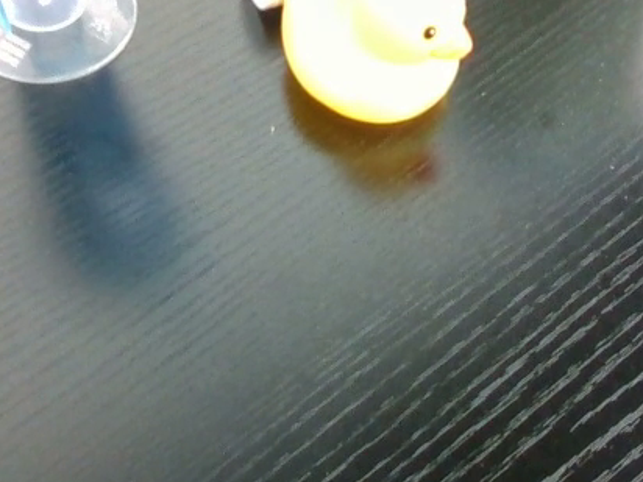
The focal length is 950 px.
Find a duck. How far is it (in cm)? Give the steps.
Pixel: (375, 38)
Endpoints: (281, 40), (472, 40)
Size in the image = 472 − 281 = 191 px
True size ≈ 5.2 cm
Depth = focal length × true size / size in the image = 950 × 5.2 / 191 = 25.9 cm
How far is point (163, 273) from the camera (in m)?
0.234
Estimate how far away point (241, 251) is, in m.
0.238
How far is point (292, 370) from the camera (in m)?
0.223
